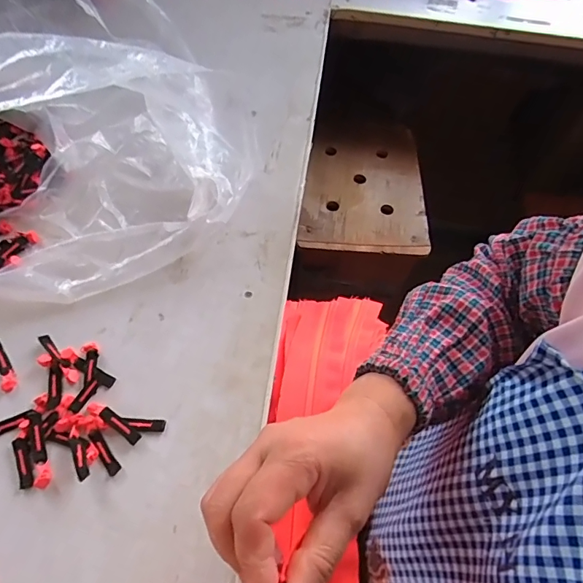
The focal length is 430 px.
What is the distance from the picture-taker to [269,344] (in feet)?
1.562

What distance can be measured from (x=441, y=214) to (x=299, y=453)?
1.140 meters

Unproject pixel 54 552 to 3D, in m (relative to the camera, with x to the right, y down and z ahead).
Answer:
(-0.205, 0.226, 0.373)

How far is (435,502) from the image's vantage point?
0.306 meters

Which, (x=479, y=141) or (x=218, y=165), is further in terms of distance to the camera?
(x=479, y=141)

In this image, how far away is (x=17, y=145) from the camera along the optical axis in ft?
1.954

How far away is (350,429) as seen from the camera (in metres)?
0.245

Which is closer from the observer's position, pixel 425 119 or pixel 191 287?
pixel 191 287

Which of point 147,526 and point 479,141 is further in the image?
point 479,141

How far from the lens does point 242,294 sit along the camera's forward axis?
1.658ft

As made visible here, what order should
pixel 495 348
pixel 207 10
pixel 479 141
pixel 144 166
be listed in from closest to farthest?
pixel 495 348 → pixel 144 166 → pixel 207 10 → pixel 479 141

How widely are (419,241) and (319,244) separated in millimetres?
187

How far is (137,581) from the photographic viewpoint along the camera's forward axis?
0.367 m

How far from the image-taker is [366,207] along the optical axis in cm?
83.3

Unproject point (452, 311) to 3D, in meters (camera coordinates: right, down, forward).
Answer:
(0.120, 0.015, 0.323)

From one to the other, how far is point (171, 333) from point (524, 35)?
2.953 feet

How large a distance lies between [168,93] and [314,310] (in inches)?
14.18

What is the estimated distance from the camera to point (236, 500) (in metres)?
0.205

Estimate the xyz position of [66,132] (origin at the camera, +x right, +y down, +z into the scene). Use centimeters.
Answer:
(-30.8, -21.7, 59.5)

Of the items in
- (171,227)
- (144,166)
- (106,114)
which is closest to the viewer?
(171,227)

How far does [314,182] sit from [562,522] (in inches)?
28.47

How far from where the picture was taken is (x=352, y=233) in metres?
0.789

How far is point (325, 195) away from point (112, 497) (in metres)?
0.623
